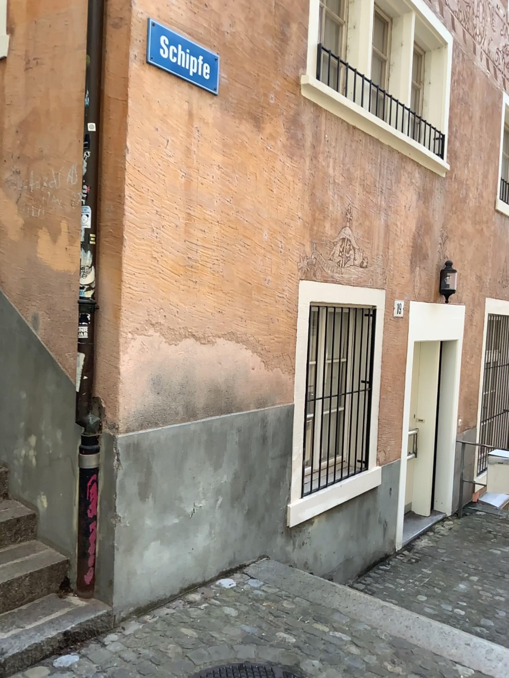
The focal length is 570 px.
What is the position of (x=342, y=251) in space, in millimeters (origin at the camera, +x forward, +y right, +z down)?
(4324, 659, -652)

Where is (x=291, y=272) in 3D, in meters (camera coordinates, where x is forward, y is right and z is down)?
(3.88, 0.25, -0.44)

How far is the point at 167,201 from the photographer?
2.90 meters

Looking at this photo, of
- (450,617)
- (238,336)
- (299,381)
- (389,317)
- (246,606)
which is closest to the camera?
(246,606)

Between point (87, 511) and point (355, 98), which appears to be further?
point (355, 98)

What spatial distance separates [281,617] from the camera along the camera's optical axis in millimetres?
2965

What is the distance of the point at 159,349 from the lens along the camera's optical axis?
9.63 feet

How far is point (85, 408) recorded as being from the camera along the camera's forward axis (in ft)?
9.44

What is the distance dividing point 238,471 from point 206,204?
164 centimetres

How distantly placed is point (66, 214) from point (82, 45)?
0.88m

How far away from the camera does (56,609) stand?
2.74 meters

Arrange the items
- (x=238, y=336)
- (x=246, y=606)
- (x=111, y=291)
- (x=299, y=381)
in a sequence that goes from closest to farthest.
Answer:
(x=111, y=291) < (x=246, y=606) < (x=238, y=336) < (x=299, y=381)

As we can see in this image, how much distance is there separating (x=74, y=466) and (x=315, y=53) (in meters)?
3.07

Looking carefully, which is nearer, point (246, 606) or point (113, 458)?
point (113, 458)

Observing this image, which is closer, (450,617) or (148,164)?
(148,164)

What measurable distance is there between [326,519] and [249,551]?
99 centimetres

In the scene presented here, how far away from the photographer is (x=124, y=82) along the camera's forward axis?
2.68 meters

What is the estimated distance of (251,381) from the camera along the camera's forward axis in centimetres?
361

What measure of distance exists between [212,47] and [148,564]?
110 inches

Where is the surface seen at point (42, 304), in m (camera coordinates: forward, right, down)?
(3.10, -1.17, -0.18)

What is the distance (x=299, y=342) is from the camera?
13.1 ft

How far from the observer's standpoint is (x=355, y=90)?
4422 mm

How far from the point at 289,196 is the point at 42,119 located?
1559mm
